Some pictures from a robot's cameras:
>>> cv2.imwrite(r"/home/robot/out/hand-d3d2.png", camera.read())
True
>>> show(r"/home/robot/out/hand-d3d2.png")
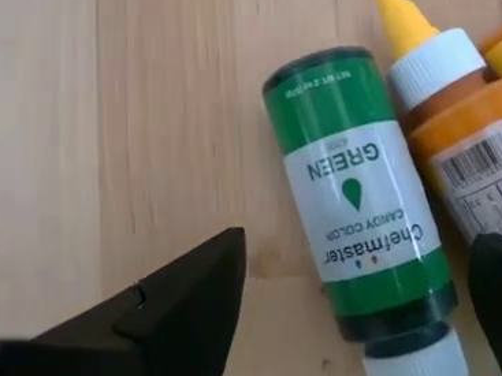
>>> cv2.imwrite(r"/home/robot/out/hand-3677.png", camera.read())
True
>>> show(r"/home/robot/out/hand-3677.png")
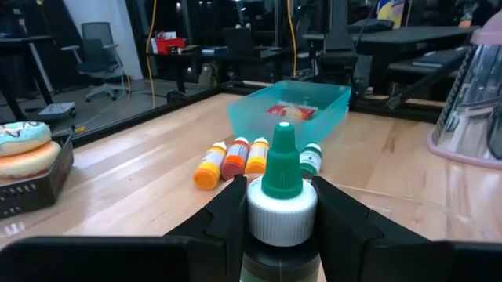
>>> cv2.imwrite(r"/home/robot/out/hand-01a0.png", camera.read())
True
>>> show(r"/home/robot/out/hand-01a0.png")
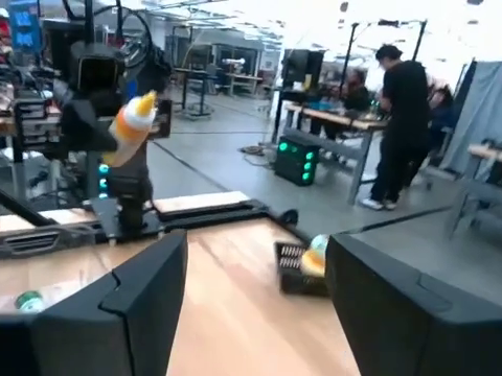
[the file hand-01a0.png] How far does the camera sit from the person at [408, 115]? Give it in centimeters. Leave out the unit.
287.5

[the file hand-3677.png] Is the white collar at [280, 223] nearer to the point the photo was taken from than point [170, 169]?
Yes

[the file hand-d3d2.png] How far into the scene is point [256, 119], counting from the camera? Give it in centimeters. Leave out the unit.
14.0

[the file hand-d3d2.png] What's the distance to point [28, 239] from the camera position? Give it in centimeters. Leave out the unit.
14.5

